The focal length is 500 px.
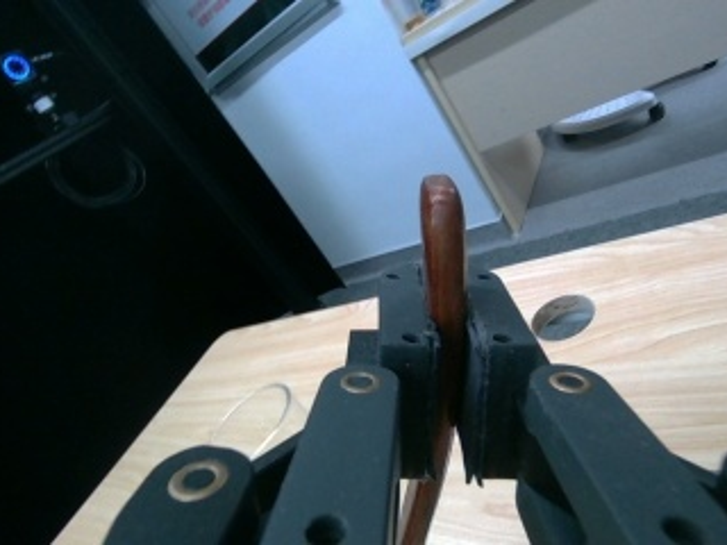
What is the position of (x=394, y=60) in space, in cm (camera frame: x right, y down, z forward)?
(9.2, -62.8, 145.0)

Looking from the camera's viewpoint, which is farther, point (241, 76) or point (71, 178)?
point (241, 76)

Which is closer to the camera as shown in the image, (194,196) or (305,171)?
(194,196)

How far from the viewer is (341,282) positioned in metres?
1.934

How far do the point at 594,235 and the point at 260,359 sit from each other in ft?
3.678

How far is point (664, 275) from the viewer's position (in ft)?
1.122

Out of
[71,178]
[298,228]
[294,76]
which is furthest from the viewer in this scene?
[298,228]

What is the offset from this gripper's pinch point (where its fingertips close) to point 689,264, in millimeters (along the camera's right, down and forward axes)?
(217, -12, 226)

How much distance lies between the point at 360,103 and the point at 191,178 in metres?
0.586

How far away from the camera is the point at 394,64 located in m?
1.460

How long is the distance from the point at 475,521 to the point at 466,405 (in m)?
0.241

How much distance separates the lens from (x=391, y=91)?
1.514 meters

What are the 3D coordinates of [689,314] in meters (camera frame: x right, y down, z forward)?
(0.211, 0.027, 0.306)

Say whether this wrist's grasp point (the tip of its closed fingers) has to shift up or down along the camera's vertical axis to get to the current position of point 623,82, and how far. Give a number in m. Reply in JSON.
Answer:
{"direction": "up", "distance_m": 0.507}

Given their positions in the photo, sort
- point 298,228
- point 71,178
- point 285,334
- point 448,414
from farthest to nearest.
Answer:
1. point 298,228
2. point 71,178
3. point 285,334
4. point 448,414

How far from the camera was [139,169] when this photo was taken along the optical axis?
1596 mm

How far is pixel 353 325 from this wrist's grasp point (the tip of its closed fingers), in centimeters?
44.2

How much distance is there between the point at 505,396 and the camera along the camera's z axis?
77 millimetres

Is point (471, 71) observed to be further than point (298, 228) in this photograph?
No

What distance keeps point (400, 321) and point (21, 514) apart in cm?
150.1

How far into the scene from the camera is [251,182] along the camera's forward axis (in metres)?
1.710

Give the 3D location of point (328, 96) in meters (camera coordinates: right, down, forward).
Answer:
(-0.111, -0.570, 1.604)

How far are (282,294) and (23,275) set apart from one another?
769 mm

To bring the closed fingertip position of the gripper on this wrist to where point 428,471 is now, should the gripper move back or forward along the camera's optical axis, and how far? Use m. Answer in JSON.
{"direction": "back", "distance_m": 0.030}

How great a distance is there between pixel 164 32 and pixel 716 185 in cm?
170.9

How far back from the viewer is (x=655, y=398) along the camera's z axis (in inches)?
10.89

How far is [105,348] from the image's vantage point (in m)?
1.441
